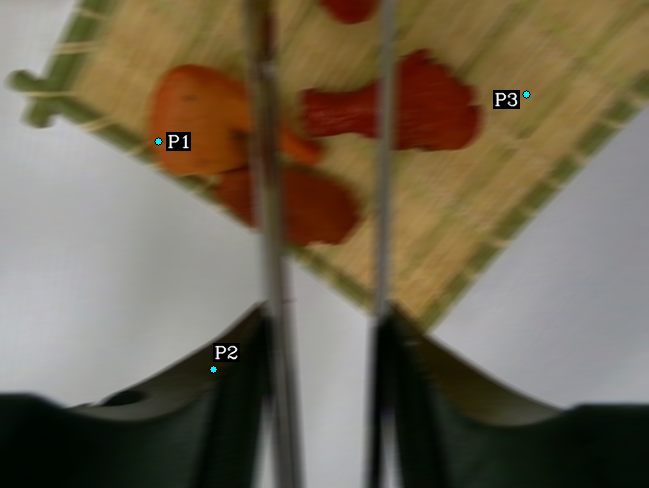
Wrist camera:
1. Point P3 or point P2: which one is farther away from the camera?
point P3
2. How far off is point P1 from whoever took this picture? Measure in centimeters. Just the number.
19.4
